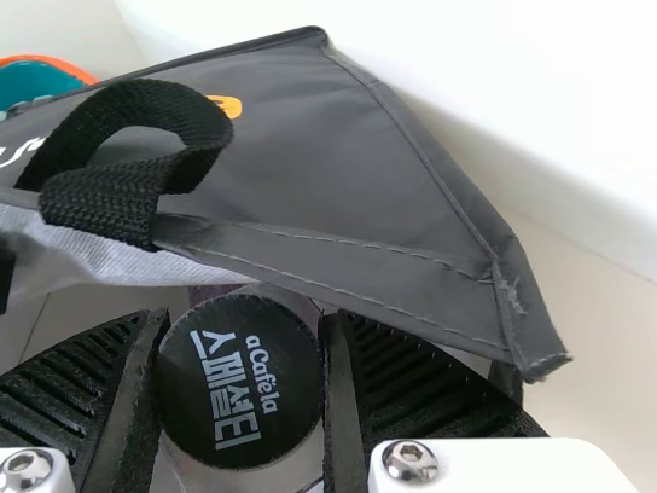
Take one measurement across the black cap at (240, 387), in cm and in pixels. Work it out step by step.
Physical span: about 3.7 cm
Edge pixels: (240, 294), (240, 468)
Span in the image = 468 - 294 = 174 px
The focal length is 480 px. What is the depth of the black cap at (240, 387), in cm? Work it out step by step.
Depth = focal length * physical span / span in the image = 480 * 3.7 / 174 = 10.2 cm
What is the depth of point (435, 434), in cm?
7.5
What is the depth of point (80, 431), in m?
0.08
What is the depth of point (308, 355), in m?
0.10
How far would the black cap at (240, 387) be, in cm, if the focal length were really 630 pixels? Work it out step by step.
Depth = focal length * physical span / span in the image = 630 * 3.7 / 174 = 13.4 cm
